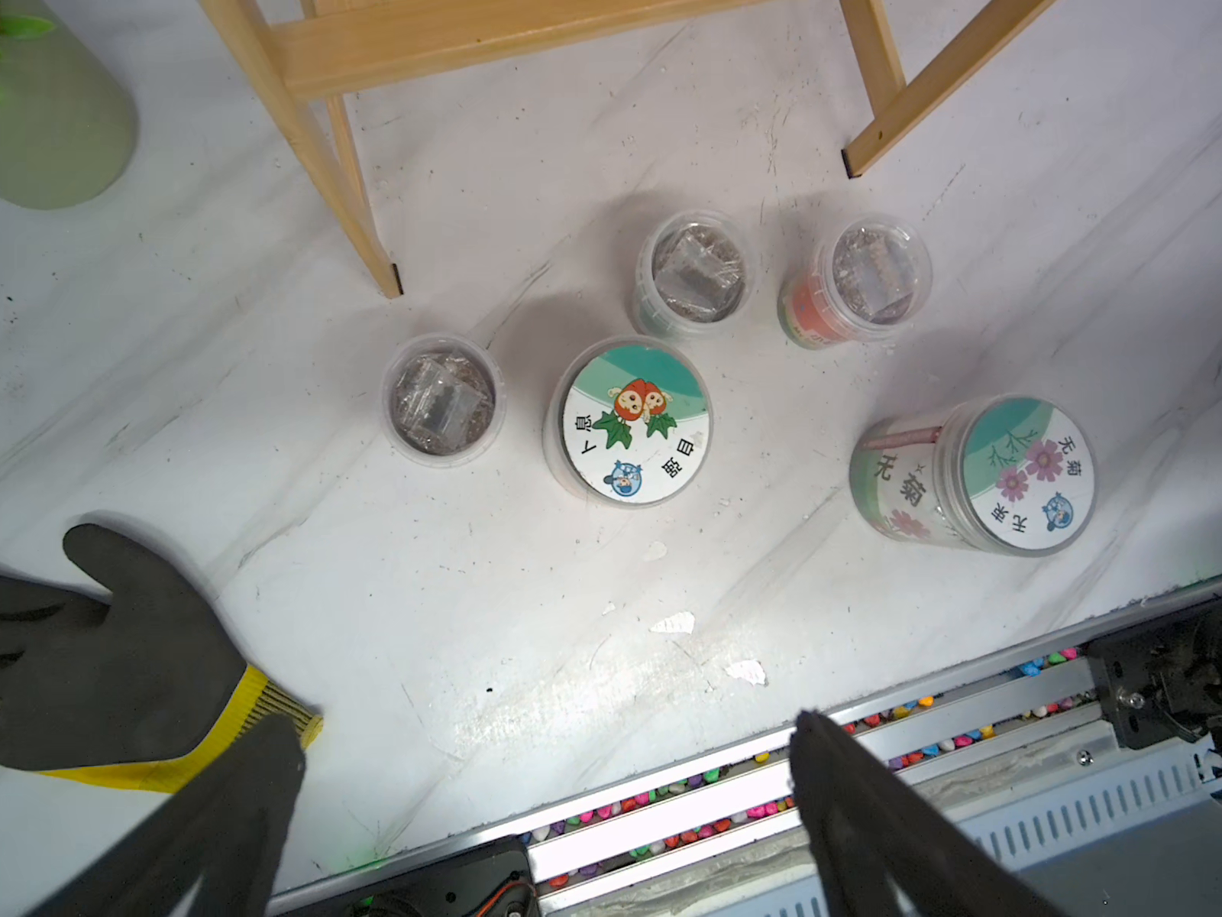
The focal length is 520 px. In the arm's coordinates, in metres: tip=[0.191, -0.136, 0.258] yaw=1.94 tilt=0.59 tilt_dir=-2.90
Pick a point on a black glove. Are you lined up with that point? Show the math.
Black glove: at (71, 665)
Where the gripper would land: (520, 579)
Offset right in the picture ≈ -0.252 m
Offset up in the picture ≈ -0.040 m
Picture right, in the arm's axes = (cos(yaw), sin(yaw)) = (cos(1.94), sin(1.94)) = (-0.361, 0.933)
Picture up, in the arm's axes = (-sin(yaw), cos(yaw)) = (-0.933, -0.361)
Move = offset right × picture right + offset up × picture up = -0.252 × (-0.361, 0.933) + (-0.040) × (-0.933, -0.361) = (0.128, -0.221) m
New position = tip + move = (0.191, -0.136) + (0.128, -0.221) = (0.319, -0.357) m
Length of the move = √(0.128² + (-0.221)²) = 0.255 m
Lined up (within 0.02 m)? 0.255 ≥ 0.02, so no
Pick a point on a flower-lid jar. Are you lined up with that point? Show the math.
Flower-lid jar: at (981, 477)
Where the gripper would land: (520, 579)
Offset right in the picture ≈ 0.242 m
Offset up in the picture ≈ 0.057 m
Picture right, in the arm's axes = (cos(yaw), sin(yaw)) = (cos(1.94), sin(1.94)) = (-0.361, 0.933)
Picture up, in the arm's axes = (-sin(yaw), cos(yaw)) = (-0.933, -0.361)
Move = offset right × picture right + offset up × picture up = 0.242 × (-0.361, 0.933) + 0.057 × (-0.933, -0.361) = (-0.141, 0.205) m
New position = tip + move = (0.191, -0.136) + (-0.141, 0.205) = (0.050, 0.069) m
Length of the move = √((-0.141)² + 0.205²) = 0.249 m
Lined up (within 0.02 m)? 0.249 ≥ 0.02, so no
